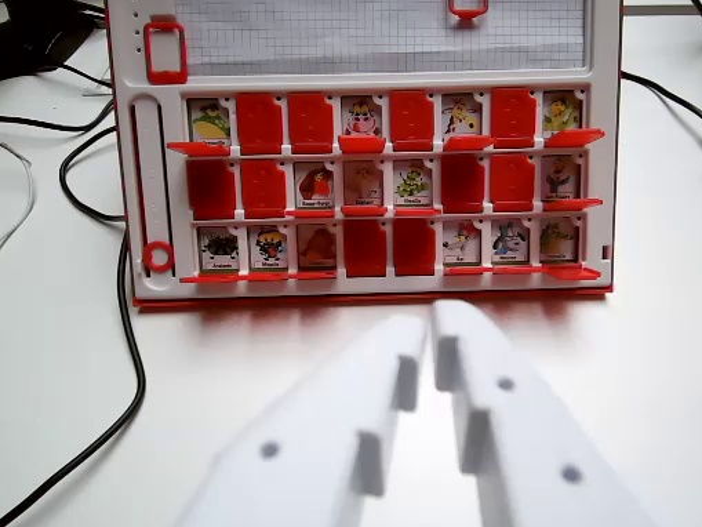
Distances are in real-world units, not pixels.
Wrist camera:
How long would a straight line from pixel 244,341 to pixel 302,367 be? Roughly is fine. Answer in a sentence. It comes to 4 centimeters.
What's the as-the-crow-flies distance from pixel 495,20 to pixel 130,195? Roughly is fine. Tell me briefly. Roughly 25 centimeters.
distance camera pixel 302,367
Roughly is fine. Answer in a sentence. It's roughly 28 centimeters from the lens.
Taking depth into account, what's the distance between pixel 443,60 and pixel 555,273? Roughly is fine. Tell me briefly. Estimated: 15 centimeters.
